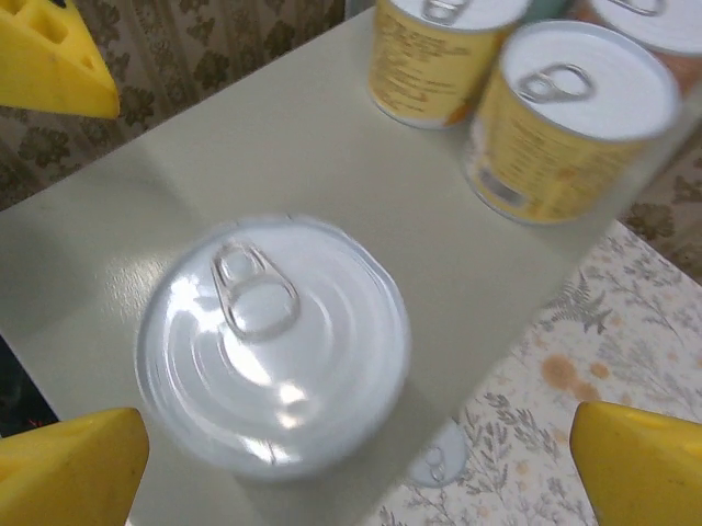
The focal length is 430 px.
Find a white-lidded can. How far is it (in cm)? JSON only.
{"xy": [274, 344], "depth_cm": 11.9}
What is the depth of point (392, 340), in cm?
12.0
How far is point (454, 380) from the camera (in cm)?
17.9
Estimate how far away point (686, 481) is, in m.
0.064
